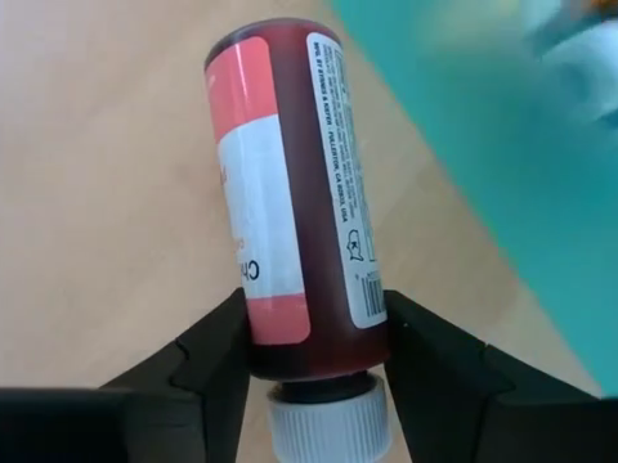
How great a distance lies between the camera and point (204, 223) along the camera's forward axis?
0.420 feet

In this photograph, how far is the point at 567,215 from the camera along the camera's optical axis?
0.493 ft

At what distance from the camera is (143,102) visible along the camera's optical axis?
13.5cm

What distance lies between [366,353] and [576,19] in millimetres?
171

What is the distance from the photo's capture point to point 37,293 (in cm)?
11.4

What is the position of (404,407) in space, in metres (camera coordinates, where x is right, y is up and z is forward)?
(0.020, -0.037, 0.088)

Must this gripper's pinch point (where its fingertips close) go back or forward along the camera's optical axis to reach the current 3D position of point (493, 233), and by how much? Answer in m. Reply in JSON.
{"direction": "forward", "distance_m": 0.034}

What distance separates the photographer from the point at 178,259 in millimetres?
124

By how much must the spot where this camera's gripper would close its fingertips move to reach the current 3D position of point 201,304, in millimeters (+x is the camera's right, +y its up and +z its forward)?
(-33, -1, 12)

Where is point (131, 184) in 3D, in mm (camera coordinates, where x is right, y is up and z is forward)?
(-56, 15, 127)

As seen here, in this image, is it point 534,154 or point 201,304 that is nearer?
point 201,304

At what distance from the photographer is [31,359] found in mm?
109

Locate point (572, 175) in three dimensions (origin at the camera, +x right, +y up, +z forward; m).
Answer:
(0.093, 0.020, 0.155)

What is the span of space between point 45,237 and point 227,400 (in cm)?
8.5

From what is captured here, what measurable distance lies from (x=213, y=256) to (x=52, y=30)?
98 millimetres

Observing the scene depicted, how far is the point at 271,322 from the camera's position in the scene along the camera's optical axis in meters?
0.09

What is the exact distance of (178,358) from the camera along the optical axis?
6.6 cm

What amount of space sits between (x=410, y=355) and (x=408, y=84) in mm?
105

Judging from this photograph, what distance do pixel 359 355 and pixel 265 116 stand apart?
0.174ft

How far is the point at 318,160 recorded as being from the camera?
8.8cm

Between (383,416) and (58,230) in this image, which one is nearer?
(383,416)

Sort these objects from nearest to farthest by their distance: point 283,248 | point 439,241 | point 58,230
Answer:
point 283,248
point 58,230
point 439,241

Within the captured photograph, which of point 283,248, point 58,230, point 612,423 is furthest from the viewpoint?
point 58,230

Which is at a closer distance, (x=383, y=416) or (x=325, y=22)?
(x=383, y=416)

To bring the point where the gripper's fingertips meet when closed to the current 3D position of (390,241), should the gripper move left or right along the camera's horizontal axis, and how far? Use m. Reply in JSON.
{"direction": "right", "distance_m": 0.025}

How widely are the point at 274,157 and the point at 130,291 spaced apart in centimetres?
6.5

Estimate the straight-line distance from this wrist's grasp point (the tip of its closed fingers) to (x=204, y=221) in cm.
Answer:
4.5
